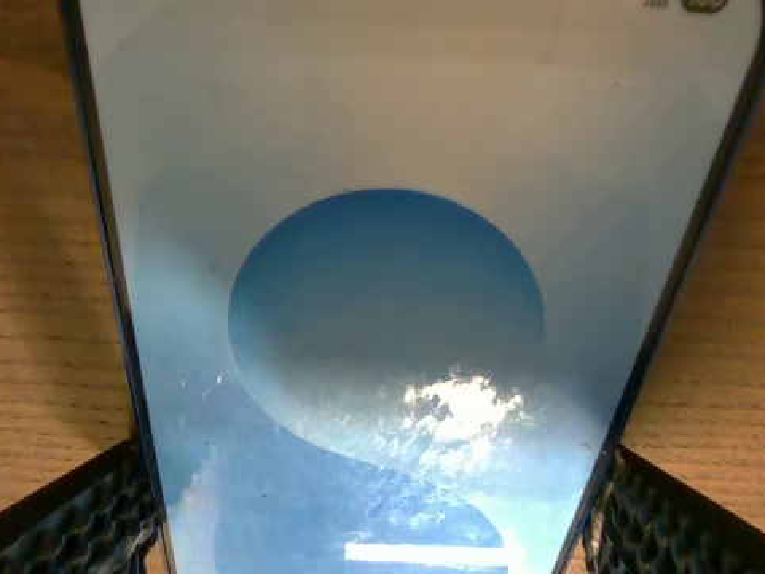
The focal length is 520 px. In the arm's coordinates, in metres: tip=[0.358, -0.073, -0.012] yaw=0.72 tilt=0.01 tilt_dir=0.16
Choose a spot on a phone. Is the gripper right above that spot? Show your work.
Phone: pixel (408, 176)
Where the gripper would land: (366, 470)
Error right in the image ~ 0.005 m
Error up in the image ~ 0.056 m
Image right, in the arm's axes = (cos(yaw), sin(yaw)) = (cos(0.72), sin(0.72)) = (0.752, 0.659)
Image up, in the arm's axes = (-sin(yaw), cos(yaw)) = (-0.659, 0.752)
Move = error right * image right + error up * image up = 0.005 * (0.752, 0.659) + 0.056 * (-0.659, 0.752) = (-0.033, 0.045) m
Target = tip + move = (0.358, -0.073) + (-0.033, 0.045) = (0.325, -0.028) m
Distance to move = sqrt((-0.033)**2 + 0.045**2) = 0.056 m
Lined up (within 0.02 m)? 0.056 >= 0.02, so no
